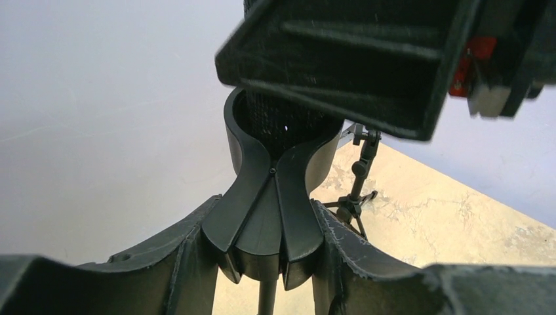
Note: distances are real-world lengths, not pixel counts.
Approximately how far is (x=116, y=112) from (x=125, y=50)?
0.065 m

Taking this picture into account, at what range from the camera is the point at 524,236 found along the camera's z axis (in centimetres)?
51.4

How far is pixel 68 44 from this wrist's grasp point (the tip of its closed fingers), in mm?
228

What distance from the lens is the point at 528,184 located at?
559mm

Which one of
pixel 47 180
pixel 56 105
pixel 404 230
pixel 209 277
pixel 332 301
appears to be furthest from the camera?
pixel 404 230

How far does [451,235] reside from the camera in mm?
499

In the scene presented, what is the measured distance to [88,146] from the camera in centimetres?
28.8

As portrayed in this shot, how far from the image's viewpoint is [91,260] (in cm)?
36.0

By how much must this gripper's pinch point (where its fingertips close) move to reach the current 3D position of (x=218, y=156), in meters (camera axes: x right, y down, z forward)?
(-0.093, -0.030, 0.292)

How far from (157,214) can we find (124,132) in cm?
14.5

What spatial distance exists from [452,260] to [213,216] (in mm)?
489

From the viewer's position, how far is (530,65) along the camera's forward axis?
0.206ft

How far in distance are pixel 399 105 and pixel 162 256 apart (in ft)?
0.259

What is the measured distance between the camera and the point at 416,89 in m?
0.079

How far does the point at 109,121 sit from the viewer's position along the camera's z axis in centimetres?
29.2

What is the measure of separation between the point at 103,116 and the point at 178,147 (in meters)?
0.105

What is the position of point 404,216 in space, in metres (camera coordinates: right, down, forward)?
(0.231, 0.107, 0.529)

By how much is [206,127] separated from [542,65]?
0.372 m

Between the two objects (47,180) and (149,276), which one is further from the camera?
(47,180)

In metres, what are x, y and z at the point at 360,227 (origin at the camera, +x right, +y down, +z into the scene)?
(0.129, 0.110, 0.462)

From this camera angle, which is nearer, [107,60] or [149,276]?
[149,276]

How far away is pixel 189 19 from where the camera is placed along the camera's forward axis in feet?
0.988

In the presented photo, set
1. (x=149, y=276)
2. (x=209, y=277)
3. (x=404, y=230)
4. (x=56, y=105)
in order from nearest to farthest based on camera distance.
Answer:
(x=149, y=276) → (x=209, y=277) → (x=56, y=105) → (x=404, y=230)

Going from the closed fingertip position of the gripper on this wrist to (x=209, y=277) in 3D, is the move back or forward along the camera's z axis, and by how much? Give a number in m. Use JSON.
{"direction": "back", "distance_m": 0.035}

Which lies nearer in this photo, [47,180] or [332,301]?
[332,301]

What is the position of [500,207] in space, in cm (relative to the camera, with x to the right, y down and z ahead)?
(44.6, 9.7, 56.9)

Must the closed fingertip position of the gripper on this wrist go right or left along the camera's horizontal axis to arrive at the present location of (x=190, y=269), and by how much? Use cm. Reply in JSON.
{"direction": "left", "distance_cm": 2.1}
